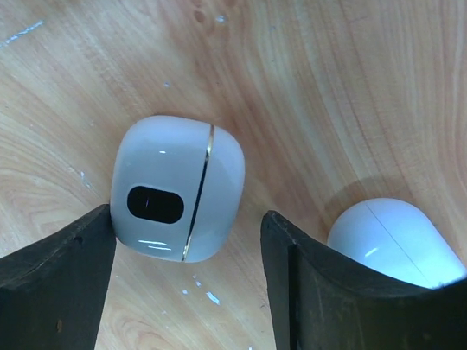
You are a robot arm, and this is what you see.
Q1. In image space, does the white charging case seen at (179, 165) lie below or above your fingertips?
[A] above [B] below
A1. A

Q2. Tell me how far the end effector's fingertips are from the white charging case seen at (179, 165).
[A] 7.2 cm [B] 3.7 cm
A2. B

